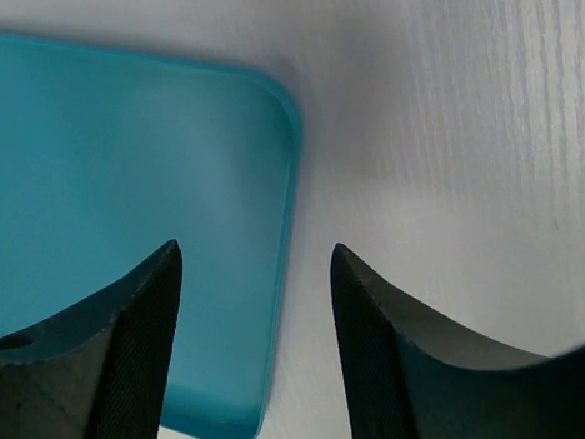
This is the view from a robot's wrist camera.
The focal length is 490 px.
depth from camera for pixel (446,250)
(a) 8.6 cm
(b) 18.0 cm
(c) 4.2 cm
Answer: (b)
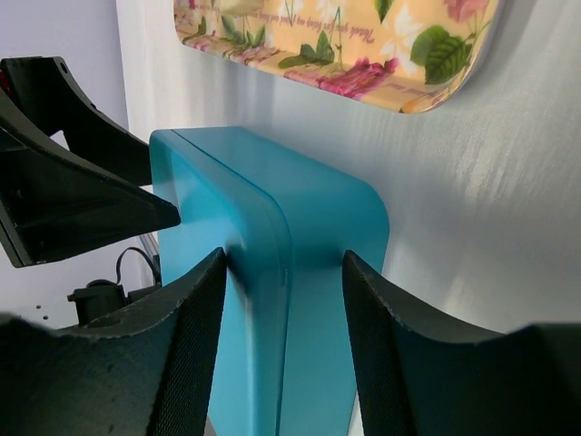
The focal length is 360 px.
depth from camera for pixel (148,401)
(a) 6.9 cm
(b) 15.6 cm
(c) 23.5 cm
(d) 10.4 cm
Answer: (a)
